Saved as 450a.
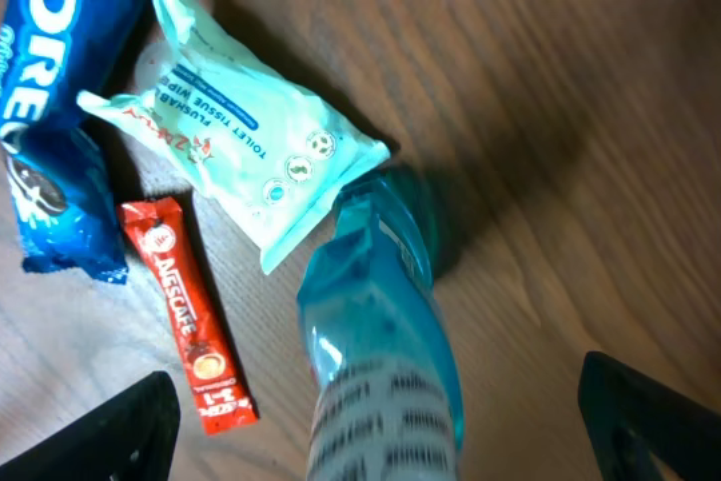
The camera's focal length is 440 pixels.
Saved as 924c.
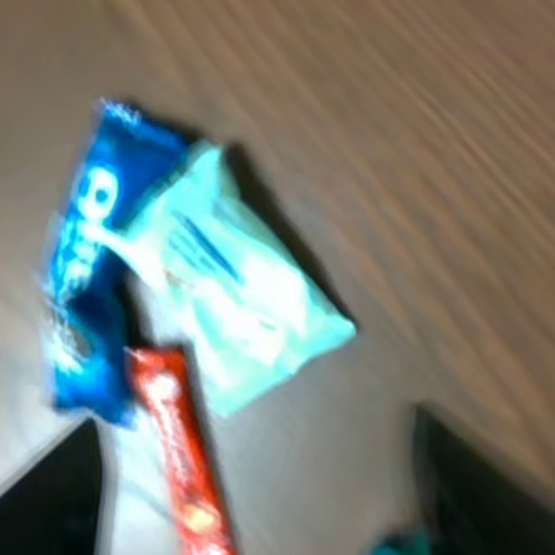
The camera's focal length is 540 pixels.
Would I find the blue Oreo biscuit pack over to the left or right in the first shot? left
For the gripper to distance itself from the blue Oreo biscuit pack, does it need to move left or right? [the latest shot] right
